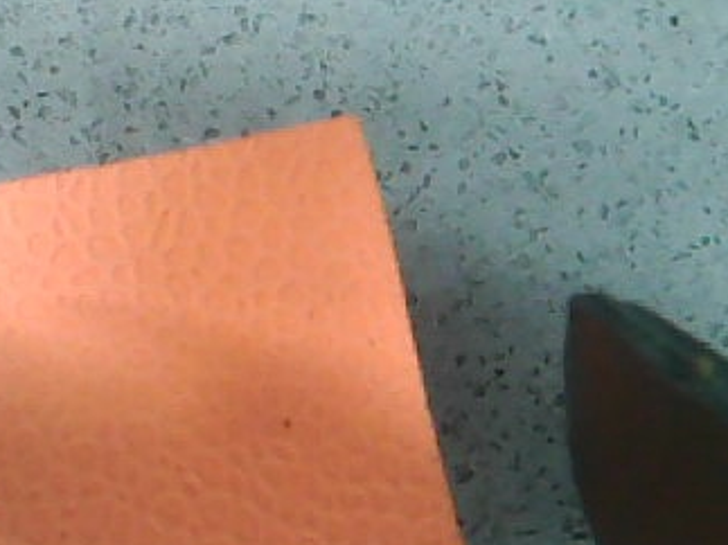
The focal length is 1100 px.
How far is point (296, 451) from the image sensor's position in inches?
5.38

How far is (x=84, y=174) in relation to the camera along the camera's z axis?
0.454ft

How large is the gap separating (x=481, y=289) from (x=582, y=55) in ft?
0.172

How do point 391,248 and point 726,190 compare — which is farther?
point 726,190

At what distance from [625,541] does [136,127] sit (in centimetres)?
12.5

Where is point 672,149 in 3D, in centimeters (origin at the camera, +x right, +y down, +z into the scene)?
(5.9, -2.4, 22.1)

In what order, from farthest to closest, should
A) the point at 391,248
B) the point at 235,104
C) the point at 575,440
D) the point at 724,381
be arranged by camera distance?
the point at 235,104
the point at 391,248
the point at 575,440
the point at 724,381

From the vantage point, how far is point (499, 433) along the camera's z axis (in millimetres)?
204

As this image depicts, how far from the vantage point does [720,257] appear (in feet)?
0.715

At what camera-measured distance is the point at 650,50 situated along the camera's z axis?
0.225 meters

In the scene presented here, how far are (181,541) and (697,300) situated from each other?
0.392ft

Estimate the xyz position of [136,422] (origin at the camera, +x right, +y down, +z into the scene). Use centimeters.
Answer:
(-2.7, 1.8, 13.4)

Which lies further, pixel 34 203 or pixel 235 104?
pixel 235 104

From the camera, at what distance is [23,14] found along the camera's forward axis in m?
0.203

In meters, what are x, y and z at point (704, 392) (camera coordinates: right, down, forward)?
(0.027, 0.009, 0.096)

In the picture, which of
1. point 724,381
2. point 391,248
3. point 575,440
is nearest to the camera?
point 724,381

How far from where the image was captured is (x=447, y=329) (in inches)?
8.11

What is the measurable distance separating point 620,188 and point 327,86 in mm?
58

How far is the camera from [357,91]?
0.212 m

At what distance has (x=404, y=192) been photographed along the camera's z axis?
210 mm

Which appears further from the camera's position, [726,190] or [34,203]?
[726,190]
